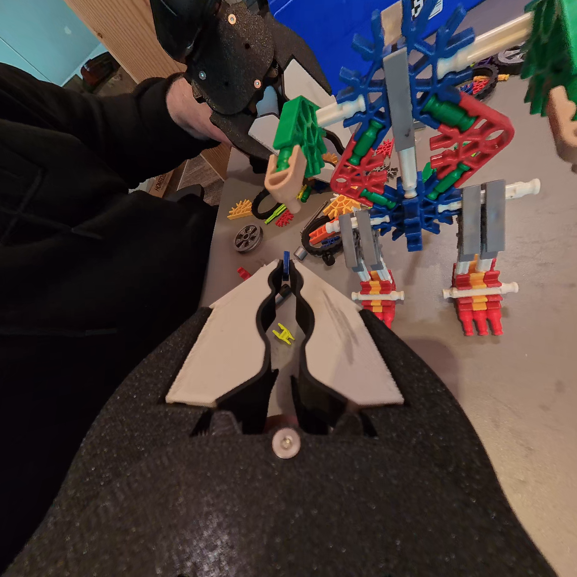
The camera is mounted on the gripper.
* **point (460, 80) z distance from camera:** 7.1 cm
* **range to point (318, 43):** 26.4 cm
* **point (236, 405) depth value:** 6.6 cm
* **proximity winner point (208, 335) vs point (250, 218):** point (208, 335)
* **point (342, 71) z-depth:** 7.6 cm
